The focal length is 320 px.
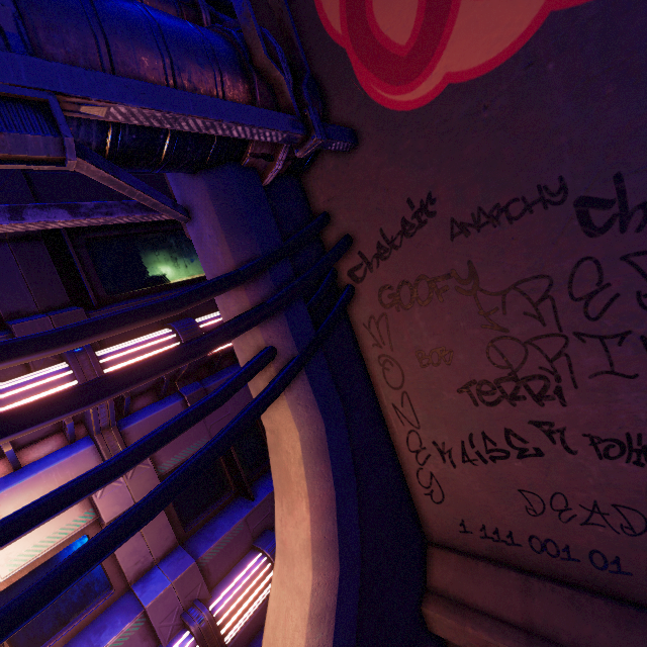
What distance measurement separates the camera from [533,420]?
385 centimetres

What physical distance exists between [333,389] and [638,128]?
12.4ft

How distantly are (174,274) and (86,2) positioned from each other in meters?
5.21

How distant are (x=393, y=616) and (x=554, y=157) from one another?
239 inches

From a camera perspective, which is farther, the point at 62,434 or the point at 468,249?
the point at 62,434

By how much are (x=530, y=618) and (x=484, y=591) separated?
1.92ft

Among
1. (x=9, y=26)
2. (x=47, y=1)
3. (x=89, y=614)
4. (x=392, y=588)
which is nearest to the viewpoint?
(x=9, y=26)

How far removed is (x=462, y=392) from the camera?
14.1 feet

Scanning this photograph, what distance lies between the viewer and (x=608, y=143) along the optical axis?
2.76m

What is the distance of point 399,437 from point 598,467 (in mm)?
2460

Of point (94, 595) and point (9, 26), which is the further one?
point (94, 595)

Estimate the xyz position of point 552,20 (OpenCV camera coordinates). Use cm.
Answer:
(194, -256, 274)

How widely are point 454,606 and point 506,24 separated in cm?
728

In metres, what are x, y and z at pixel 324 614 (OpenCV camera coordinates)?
(0.01, 3.26, 3.63)

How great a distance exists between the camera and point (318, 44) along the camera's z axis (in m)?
4.05

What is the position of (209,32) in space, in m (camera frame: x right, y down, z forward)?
(-1.11, -2.85, 3.17)

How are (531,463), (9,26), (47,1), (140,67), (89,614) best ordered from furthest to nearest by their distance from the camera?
(89,614), (531,463), (140,67), (47,1), (9,26)

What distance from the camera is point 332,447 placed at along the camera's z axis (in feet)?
13.2

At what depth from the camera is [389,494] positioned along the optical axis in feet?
16.6

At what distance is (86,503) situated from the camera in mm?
4840

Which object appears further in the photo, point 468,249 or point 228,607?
point 228,607

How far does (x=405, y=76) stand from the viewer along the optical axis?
3.56 m

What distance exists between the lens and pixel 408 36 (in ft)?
11.2
